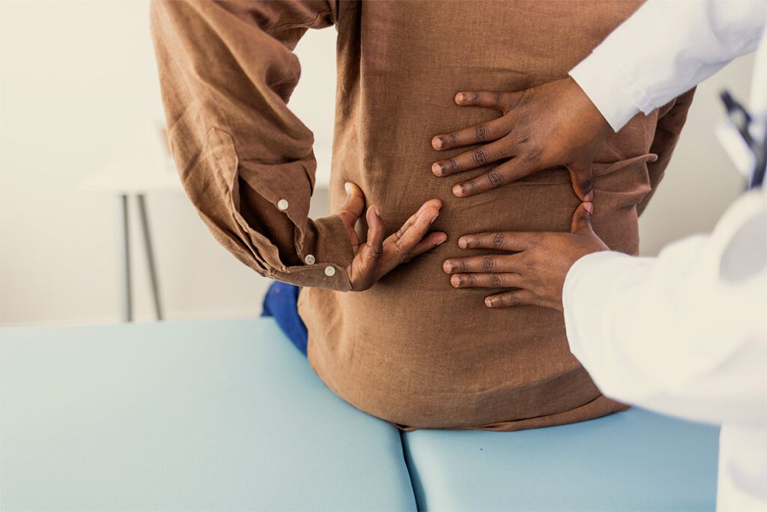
- camera-to-metal table leg seen at <150, 256> distance: 244 centimeters.
